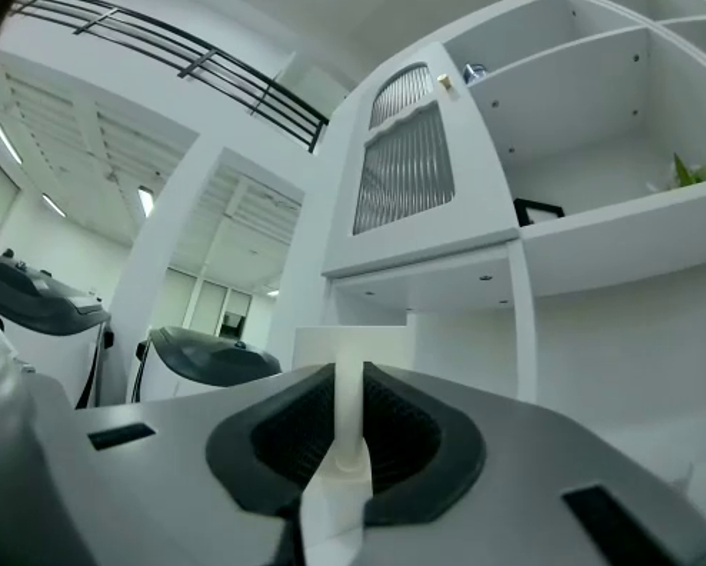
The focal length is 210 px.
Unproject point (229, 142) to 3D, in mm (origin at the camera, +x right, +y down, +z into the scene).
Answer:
(-950, -1054, 1305)

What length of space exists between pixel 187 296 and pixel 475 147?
21.820 ft

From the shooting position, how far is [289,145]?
163.0 centimetres

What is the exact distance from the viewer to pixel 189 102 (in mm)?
1091

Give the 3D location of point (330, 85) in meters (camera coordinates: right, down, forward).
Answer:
(-0.337, -3.021, 2.519)

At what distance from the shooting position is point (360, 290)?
356 millimetres

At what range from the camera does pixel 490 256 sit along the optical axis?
0.641 ft

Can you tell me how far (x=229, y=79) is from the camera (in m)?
1.521

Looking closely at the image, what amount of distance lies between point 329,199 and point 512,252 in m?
1.268

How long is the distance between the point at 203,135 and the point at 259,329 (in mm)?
5662

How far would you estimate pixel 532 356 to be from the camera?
0.146 metres

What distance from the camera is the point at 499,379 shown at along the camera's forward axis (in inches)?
14.42

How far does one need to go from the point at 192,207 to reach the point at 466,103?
1.599 meters

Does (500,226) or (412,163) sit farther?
(412,163)

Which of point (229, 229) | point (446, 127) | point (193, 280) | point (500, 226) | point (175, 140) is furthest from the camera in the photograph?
point (193, 280)

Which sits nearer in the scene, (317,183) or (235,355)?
(235,355)

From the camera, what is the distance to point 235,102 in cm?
150.7

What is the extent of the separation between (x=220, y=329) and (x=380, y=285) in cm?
668.4

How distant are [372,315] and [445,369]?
8.68 inches

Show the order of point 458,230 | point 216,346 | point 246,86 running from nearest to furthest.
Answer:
point 458,230, point 216,346, point 246,86

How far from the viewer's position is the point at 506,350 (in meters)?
0.371

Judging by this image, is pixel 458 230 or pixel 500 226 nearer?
pixel 500 226

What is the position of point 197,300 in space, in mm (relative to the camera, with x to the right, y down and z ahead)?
(-4264, 578, 5242)
